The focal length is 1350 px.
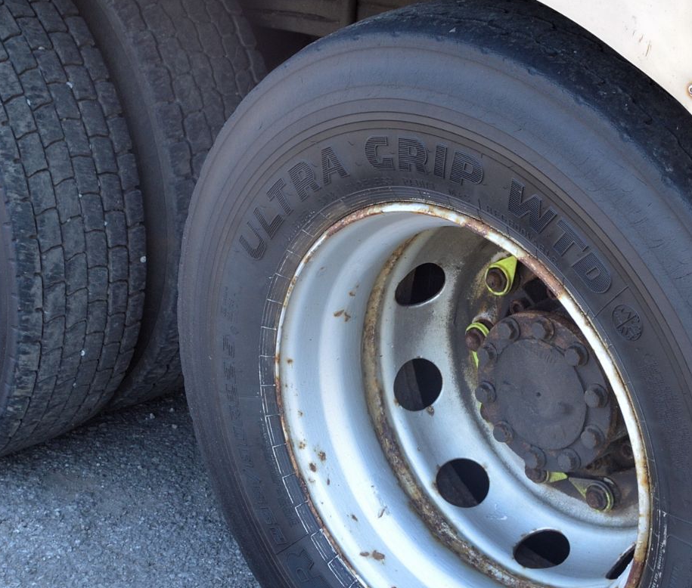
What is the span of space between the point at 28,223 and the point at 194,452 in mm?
743

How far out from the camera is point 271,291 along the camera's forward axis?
78.2 inches

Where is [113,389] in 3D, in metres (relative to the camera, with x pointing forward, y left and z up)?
(2.70, 0.47, -0.19)

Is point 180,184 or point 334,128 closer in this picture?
point 334,128

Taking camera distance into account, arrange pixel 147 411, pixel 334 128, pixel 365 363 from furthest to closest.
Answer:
pixel 147 411 → pixel 365 363 → pixel 334 128

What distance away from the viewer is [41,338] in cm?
245

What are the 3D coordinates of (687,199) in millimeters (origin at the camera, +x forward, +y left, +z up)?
(1480, -368, 102)

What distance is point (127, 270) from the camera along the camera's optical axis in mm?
2523

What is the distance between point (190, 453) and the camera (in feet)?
9.46

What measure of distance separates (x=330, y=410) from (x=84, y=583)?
68cm

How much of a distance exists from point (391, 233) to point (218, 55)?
732 mm

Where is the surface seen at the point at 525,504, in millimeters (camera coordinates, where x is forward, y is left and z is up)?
(2112, -280, -329)

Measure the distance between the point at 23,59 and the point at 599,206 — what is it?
1.22 meters

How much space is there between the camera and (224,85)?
2.49m

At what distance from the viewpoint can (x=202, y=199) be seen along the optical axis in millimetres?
2055

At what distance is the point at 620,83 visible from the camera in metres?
1.58

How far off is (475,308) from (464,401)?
0.15 metres

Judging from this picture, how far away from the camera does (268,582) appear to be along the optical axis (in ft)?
7.17

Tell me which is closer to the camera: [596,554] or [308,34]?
[596,554]

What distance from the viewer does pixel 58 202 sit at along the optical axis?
239cm

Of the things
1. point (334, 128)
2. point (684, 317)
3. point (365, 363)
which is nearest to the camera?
point (684, 317)

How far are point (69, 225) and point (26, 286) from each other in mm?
134
